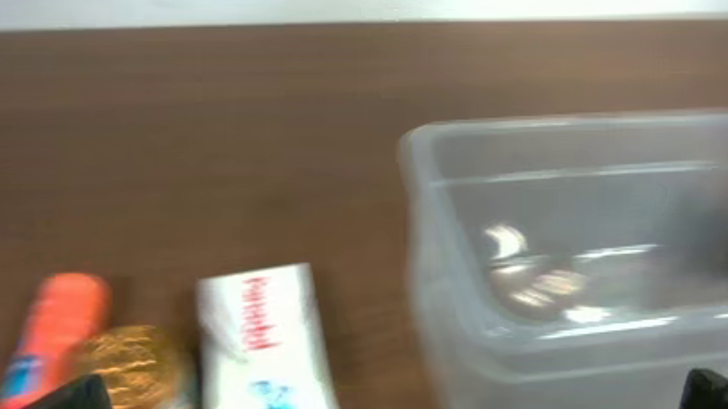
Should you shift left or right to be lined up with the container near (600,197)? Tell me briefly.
Should be right.
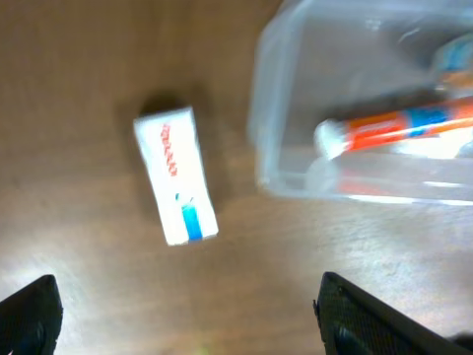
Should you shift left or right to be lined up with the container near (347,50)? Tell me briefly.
Should be right.
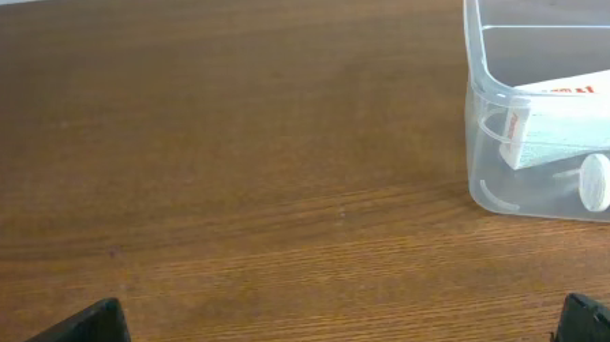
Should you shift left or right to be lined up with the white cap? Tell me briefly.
Should be right.
